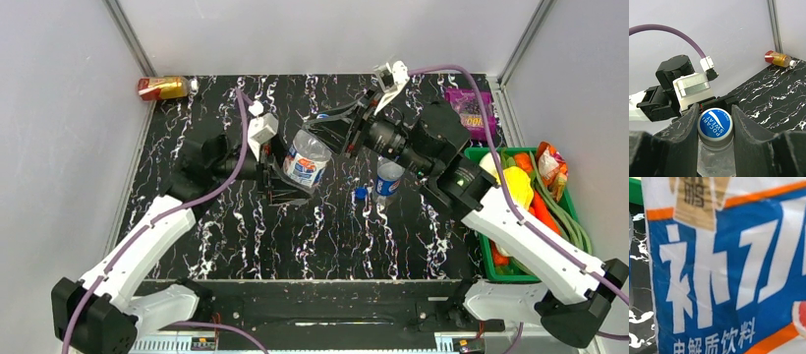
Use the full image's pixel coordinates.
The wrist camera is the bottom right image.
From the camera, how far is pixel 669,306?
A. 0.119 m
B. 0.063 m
B
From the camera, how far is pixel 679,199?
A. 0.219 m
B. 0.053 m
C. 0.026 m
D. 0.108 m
B
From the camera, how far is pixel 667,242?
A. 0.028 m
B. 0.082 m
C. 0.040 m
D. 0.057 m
D
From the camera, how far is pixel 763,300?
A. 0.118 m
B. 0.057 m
B
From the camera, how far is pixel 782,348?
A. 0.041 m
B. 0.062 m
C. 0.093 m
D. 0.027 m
B
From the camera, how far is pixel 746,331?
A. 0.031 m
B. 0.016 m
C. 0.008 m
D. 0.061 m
D
